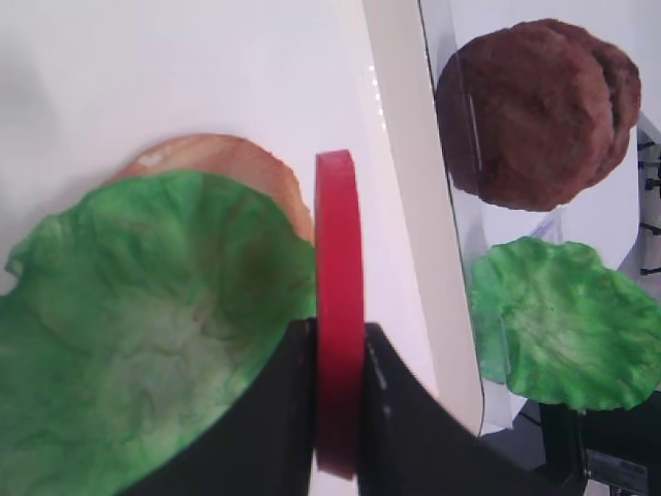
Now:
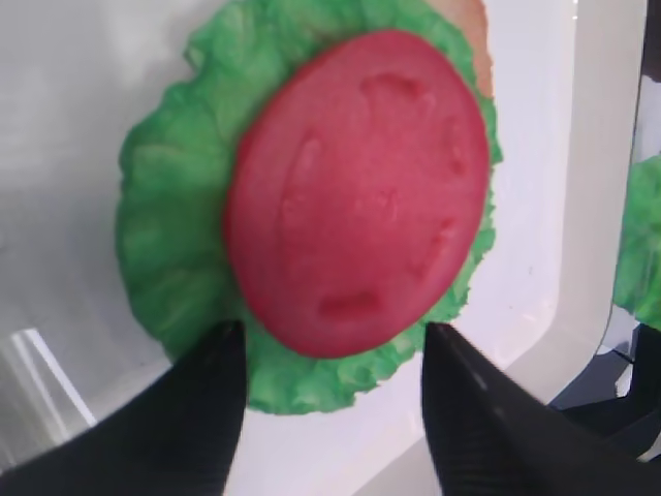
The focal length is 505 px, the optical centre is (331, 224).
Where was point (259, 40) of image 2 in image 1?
[78, 242]
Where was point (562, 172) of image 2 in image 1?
[411, 276]
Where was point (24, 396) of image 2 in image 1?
out of view
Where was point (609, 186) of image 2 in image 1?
[451, 284]
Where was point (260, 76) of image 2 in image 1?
[82, 270]
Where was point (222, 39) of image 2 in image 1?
[41, 249]
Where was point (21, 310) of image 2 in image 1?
out of view
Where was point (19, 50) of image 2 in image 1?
out of view
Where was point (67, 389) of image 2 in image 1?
out of view
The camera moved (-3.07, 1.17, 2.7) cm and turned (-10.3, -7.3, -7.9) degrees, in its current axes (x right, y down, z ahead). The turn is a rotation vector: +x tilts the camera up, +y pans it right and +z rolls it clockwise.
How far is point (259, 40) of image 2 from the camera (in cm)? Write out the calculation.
Match in image 1: (78, 242)
Lens distortion: small
Corrected for the turn = (78, 242) rotated by (10.3, 7.3, 7.9) degrees = (157, 123)
Parallax in x = 157 - 259 = -102 px
Pixels from centre = 157 - 331 = -174 px
Depth = (focal length * move right - pixels from centre * move ahead) / parallax = (505 * (-3.07) - (-174) * 2.7) / (-102) = (-1550.35 - (-469.8)) / (-102) = -1080.55 / (-102) = 10.6 cm
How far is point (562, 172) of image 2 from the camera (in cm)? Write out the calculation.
Match in image 1: (411, 276)
Lens distortion: small
Corrected for the turn = (411, 276) rotated by (10.3, 7.3, 7.9) degrees = (476, 201)
Parallax in x = 476 - 562 = -86 px
Pixels from centre = 476 - 331 = 145 px
Depth = (focal length * move right - pixels from centre * move ahead) / parallax = (505 * (-3.07) - 145 * 2.7) / (-86) = (-1550.35 - 391.5) / (-86) = -1941.85 / (-86) = 22.6 cm
